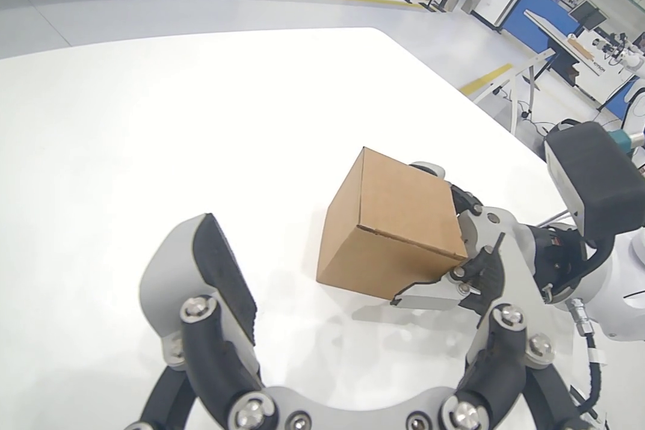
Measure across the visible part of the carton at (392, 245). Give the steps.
Physical size ≈ 10.9 cm
Edges: (372, 296), (422, 170)
Size in pixels = √((422 - 372)² + (296 - 170)²) = 136 px
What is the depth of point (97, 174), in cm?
20.1
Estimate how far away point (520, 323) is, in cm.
8.1
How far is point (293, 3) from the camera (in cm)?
219.7
